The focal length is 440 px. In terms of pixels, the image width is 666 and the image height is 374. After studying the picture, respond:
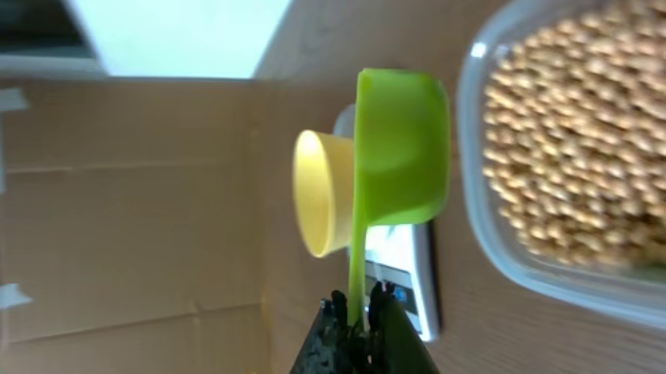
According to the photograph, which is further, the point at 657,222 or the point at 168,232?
the point at 168,232

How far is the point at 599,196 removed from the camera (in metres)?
0.159

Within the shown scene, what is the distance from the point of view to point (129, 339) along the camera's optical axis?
106.2 cm

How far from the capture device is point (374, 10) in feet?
1.486

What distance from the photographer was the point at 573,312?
240mm

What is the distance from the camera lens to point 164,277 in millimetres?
1089

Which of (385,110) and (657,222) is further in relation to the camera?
(657,222)

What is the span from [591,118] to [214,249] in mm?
1060

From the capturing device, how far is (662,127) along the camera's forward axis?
140mm

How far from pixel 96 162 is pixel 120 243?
201 mm

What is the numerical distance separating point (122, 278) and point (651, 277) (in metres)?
1.119

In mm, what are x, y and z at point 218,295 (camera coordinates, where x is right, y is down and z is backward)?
(-290, 274, -1127)

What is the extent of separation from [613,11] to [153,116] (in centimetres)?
109.1

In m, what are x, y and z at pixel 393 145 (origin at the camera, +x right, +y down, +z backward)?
(0.015, -0.010, -0.104)

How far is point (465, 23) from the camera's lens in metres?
0.314

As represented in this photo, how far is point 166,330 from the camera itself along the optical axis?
108.7cm

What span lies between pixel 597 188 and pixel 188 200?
1.055 m

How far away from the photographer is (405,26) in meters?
0.395

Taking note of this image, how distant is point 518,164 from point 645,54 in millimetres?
62

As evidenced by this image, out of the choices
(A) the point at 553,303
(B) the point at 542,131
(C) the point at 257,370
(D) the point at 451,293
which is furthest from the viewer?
(C) the point at 257,370

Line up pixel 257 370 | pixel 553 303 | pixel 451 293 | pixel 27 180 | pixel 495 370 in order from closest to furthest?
1. pixel 553 303
2. pixel 495 370
3. pixel 451 293
4. pixel 27 180
5. pixel 257 370

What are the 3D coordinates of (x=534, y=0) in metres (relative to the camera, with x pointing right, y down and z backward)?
(0.078, -0.073, -0.165)

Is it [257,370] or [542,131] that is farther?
[257,370]
